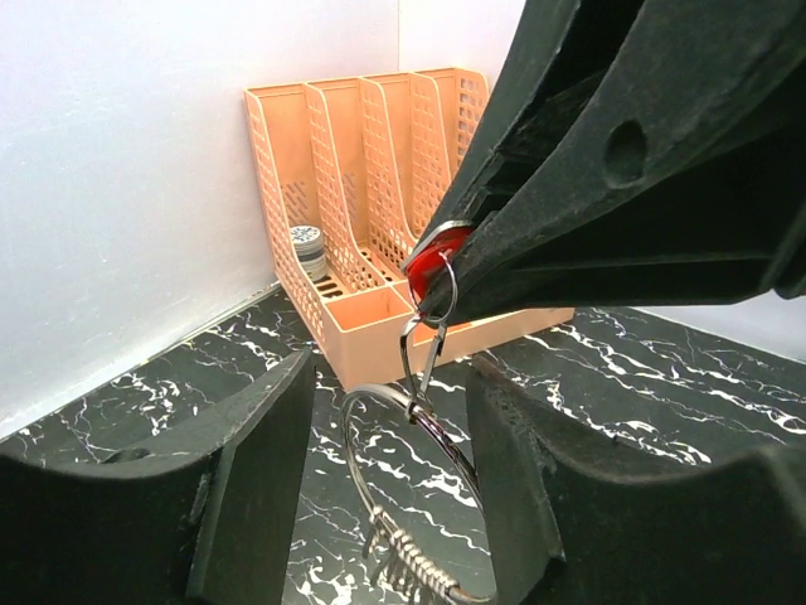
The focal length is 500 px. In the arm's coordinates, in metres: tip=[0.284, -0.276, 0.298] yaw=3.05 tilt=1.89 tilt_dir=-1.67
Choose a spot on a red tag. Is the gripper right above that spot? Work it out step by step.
Red tag: pixel (426, 264)
Spot straight below the gripper: below the image
Gap right in the image: about 0.010 m
Gap up in the image: about -0.012 m (as if seen from straight overhead; perspective puts the point's pixel above the landing spot)
Image right, in the arm's axes = (cos(yaw), sin(yaw)) = (cos(3.05), sin(3.05)) = (-0.996, 0.091)
Image up, in the arm's axes = (-sin(yaw), cos(yaw)) = (-0.091, -0.996)
Move = gap right * image right + gap up * image up = 0.010 * (-0.996, 0.091) + (-0.012) * (-0.091, -0.996) = (-0.009, 0.013) m
Goal = tip + move = (0.284, -0.276) + (-0.009, 0.013) = (0.275, -0.263) m
Distance to move = sqrt((-0.009)^2 + 0.013^2) = 0.016 m
Lined up (within 0.02 m)? 0.016 < 0.02, so yes
